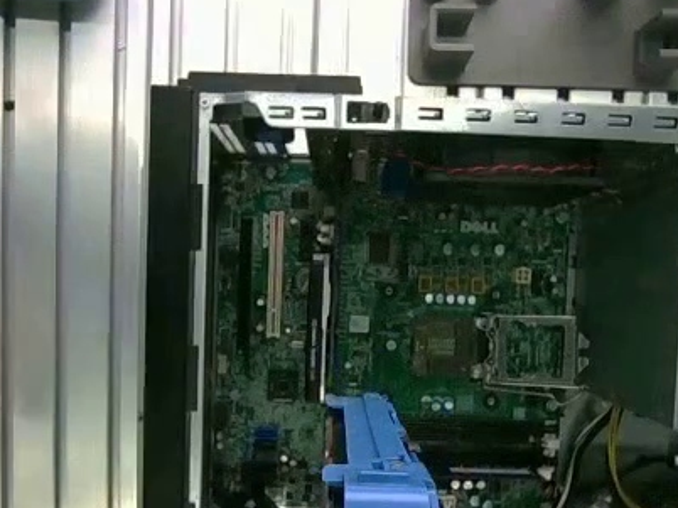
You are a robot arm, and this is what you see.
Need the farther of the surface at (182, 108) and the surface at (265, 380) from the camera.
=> the surface at (265, 380)
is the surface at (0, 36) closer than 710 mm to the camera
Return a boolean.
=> true
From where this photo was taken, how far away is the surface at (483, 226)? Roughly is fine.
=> 469 mm
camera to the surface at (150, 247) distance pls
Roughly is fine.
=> 310 mm
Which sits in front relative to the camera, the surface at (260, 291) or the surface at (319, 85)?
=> the surface at (319, 85)
